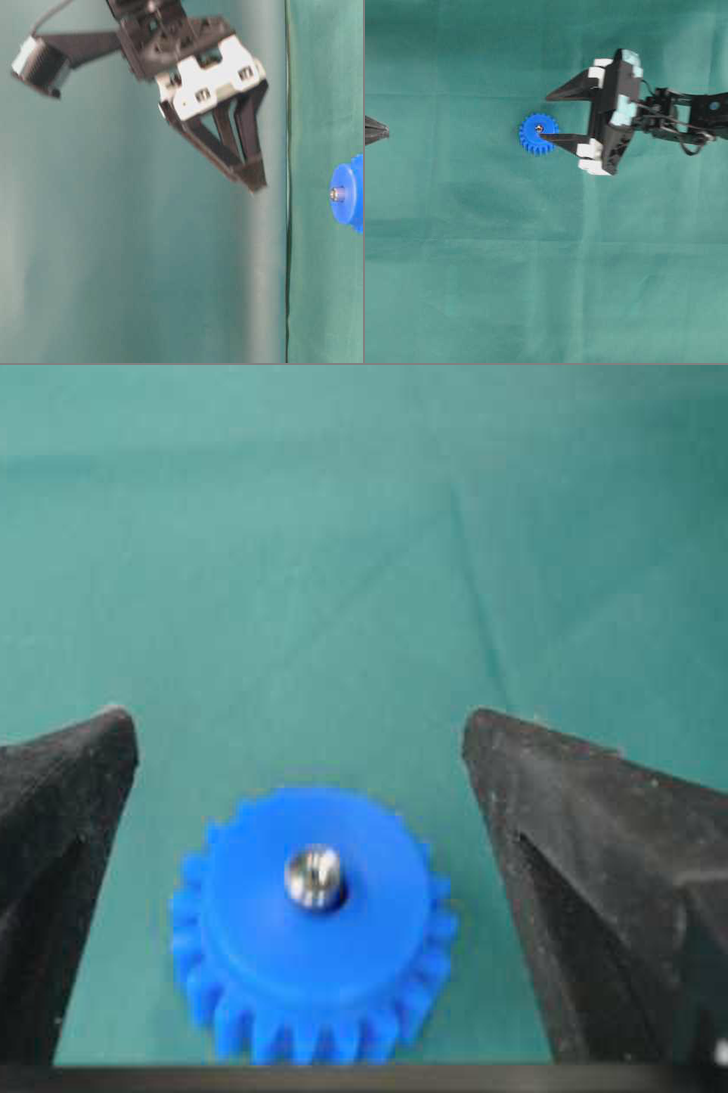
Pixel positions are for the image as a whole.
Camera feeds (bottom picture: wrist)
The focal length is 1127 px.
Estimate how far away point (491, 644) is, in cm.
33.5
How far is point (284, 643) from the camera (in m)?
0.331
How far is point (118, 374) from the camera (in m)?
0.388
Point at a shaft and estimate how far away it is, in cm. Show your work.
Pixel: (312, 877)
Edges: (307, 847), (320, 913)
Apparent span = sqrt((320 - 307)**2 + (913 - 847)**2) = 67 px
True span ~ 1.4 cm
Depth = focal length * true span / apparent span = 1127 * 1.4 / 67 = 23.5 cm
